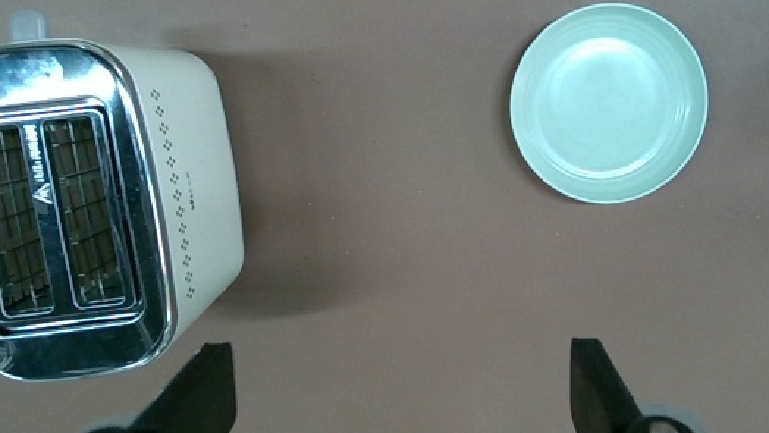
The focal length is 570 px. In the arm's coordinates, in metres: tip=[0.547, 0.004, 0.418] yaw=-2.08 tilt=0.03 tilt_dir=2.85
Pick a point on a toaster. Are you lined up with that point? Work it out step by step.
Toaster: at (106, 216)
Where the gripper would land: (430, 151)
Gap right in the picture: about -0.248 m
Gap up in the picture: about -0.025 m
Picture right, in the arm's axes = (cos(yaw), sin(yaw)) = (cos(-2.08), sin(-2.08)) = (-0.487, -0.873)
Picture up, in the arm's axes = (-sin(yaw), cos(yaw)) = (0.873, -0.487)
Move = gap right * picture right + gap up * picture up = -0.248 * (-0.487, -0.873) + (-0.025) * (0.873, -0.487) = (0.099, 0.229) m
New position = tip + move = (0.547, 0.004) + (0.099, 0.229) = (0.646, 0.233) m
Distance to move = sqrt(0.099^2 + 0.229^2) = 0.249 m
Lined up (within 0.02 m)? 0.249 >= 0.02, so no
